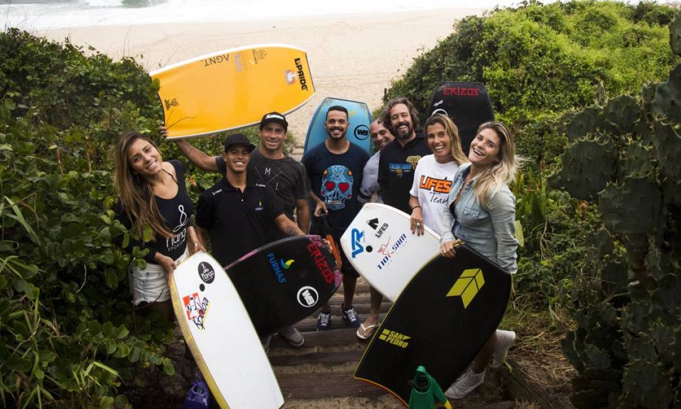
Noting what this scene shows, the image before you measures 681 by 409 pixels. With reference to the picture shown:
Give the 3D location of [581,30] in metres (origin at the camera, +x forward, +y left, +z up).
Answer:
(9.58, -3.87, 2.79)

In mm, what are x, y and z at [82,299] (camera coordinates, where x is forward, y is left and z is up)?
(2945, 1308, -483)

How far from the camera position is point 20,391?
2399mm

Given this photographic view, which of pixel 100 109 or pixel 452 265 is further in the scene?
pixel 100 109

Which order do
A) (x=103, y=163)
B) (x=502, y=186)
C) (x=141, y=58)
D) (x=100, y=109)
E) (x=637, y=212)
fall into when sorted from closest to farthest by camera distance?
(x=637, y=212), (x=502, y=186), (x=103, y=163), (x=100, y=109), (x=141, y=58)

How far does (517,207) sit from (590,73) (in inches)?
142

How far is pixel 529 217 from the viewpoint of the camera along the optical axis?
5269 millimetres

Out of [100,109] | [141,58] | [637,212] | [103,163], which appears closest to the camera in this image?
[637,212]

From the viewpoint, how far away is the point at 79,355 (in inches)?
106

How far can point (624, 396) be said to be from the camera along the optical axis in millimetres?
2608

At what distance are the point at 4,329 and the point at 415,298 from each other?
218cm

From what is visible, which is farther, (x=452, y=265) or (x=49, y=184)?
(x=452, y=265)

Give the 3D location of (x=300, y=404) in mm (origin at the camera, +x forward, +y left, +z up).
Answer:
(3711, 255, -1273)

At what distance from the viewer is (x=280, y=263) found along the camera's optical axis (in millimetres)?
3999

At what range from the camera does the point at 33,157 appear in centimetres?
293

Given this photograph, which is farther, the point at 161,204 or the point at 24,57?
the point at 24,57

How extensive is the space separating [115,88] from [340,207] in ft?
12.0

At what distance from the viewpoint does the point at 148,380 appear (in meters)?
3.75

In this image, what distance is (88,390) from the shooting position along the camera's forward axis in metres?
2.62

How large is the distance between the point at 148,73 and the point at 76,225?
16.0 ft

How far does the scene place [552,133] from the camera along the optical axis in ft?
23.3

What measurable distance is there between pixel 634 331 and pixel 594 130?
0.93 meters

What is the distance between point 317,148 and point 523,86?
174 inches
